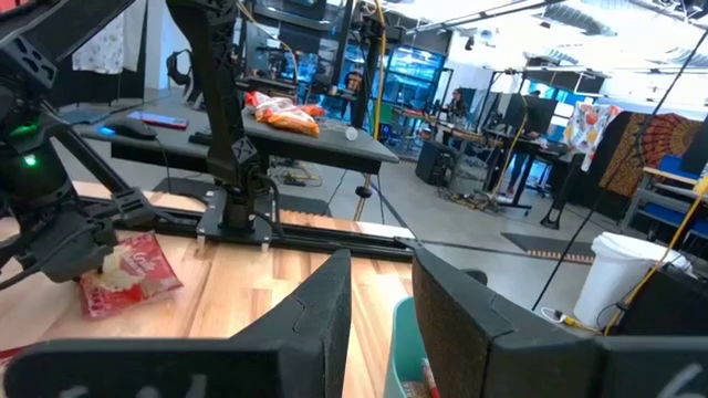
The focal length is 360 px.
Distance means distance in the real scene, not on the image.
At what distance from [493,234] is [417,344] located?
11.129ft

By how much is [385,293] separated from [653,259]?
207.9cm

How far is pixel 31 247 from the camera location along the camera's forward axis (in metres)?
0.356

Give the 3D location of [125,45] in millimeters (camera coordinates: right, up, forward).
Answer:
(-2975, 2045, 4655)

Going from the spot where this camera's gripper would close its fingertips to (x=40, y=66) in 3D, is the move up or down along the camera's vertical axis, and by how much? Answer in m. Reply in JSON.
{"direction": "up", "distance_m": 0.136}

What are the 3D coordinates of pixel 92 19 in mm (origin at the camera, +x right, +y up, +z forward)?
(-249, 175, 340)

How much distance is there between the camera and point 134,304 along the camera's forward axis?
0.426 meters

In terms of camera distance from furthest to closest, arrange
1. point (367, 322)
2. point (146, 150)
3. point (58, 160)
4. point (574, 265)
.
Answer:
point (574, 265) > point (146, 150) > point (367, 322) > point (58, 160)

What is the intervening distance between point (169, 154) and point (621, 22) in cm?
557.1

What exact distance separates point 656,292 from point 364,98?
1795 mm

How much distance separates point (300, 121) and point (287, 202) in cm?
202.7

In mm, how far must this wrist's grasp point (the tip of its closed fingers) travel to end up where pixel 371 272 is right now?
539

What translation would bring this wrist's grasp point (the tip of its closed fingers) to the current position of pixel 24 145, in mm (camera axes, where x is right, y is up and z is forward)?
(-309, 69, 214)

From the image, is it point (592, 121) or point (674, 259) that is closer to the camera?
point (674, 259)

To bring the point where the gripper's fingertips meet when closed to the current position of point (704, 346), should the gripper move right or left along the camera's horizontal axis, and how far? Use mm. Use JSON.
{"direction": "right", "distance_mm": 24}

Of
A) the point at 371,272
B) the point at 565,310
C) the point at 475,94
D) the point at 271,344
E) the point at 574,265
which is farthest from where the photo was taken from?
the point at 475,94

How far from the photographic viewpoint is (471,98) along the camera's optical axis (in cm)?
494.6

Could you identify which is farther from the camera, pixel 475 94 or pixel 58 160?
pixel 475 94

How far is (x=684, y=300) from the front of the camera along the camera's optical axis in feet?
5.543

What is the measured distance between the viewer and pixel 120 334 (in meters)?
0.382

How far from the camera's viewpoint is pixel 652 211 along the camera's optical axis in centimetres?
386.7

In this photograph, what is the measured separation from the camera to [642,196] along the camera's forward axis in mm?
3993

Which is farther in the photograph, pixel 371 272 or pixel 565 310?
pixel 565 310

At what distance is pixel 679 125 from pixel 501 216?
2278 millimetres

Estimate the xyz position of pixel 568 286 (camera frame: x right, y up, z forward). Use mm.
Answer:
(1673, -663, 2739)

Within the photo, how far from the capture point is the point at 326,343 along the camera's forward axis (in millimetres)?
61

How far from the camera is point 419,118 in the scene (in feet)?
16.547
